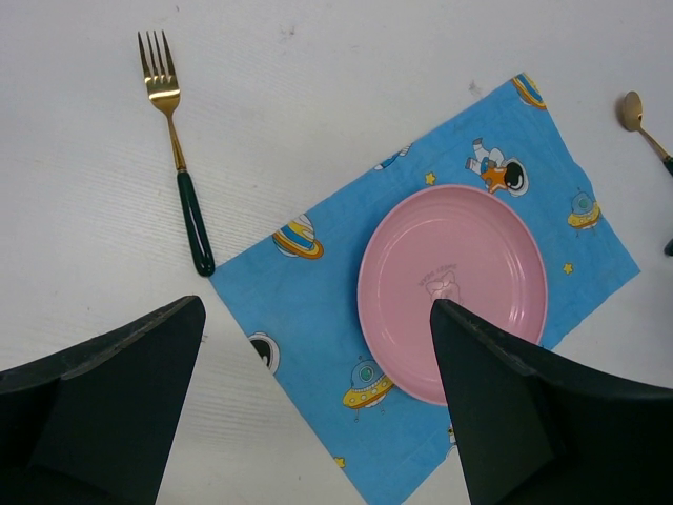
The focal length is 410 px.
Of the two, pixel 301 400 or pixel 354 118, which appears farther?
pixel 354 118

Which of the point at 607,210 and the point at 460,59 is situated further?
the point at 607,210

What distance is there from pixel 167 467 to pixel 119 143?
0.824ft

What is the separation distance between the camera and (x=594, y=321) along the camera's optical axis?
44.4 cm

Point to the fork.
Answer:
(189, 205)

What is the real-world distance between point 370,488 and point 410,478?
39 millimetres

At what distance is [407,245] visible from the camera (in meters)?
0.375

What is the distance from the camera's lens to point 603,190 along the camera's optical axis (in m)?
0.461

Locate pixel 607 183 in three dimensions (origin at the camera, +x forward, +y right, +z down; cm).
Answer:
(46.4, 31.4, -8.6)

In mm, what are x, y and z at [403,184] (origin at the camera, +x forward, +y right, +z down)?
(384, 66, -69)

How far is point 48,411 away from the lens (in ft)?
0.228

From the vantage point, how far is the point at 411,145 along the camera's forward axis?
390 millimetres

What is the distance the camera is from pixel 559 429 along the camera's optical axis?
0.067m

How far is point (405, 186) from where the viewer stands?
1.260 feet

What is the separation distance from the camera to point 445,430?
1.253ft

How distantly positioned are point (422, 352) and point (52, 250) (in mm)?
310

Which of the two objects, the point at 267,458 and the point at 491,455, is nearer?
the point at 491,455

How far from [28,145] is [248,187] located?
0.527ft
